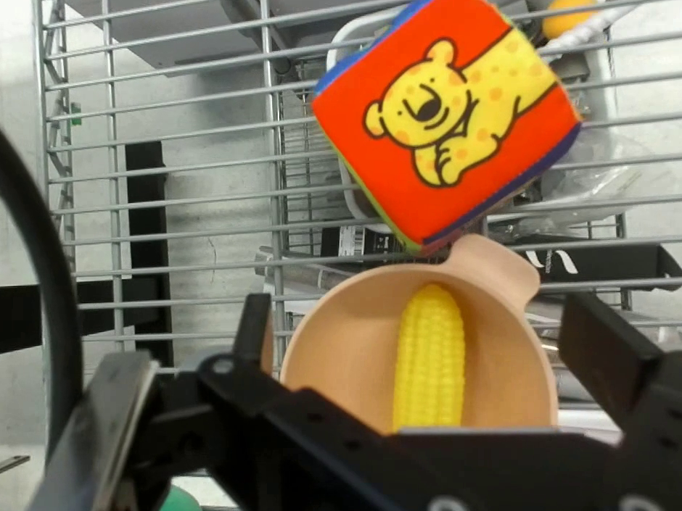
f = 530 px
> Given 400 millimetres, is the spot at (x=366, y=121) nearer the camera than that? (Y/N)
Y.
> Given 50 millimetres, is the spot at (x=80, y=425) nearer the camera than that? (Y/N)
N.
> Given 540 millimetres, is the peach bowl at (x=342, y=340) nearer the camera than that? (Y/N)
Y.
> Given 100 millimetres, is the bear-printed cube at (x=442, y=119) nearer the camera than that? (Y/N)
N.
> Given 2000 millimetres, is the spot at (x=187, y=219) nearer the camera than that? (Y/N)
Y.
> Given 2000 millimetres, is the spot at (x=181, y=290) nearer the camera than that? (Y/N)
Y.
